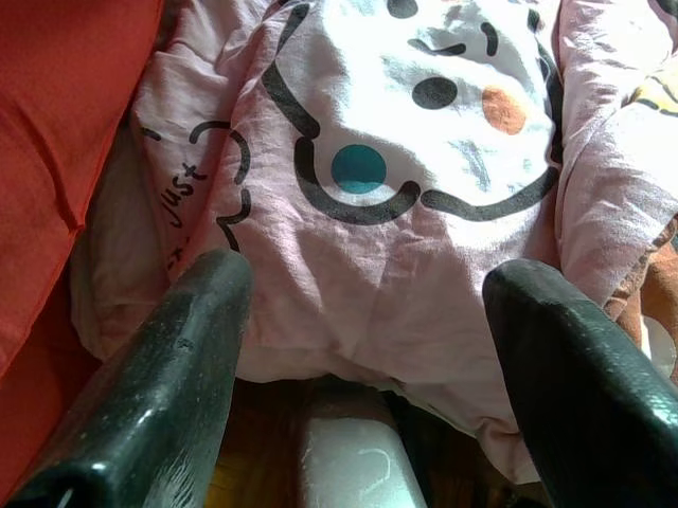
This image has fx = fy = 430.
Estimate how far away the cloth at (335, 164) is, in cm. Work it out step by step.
True size ~ 26.7 cm
Opposite edges: (134, 103), (639, 257)
Size in the image = sqrt((639 - 134)**2 + (257 - 103)**2) = 528 px
Distance from the camera = focal length * true size / size in the image = 430 * 26.7 / 528 = 21.7 cm
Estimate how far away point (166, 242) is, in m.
0.27
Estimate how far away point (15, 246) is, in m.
0.17
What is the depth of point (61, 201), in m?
0.19
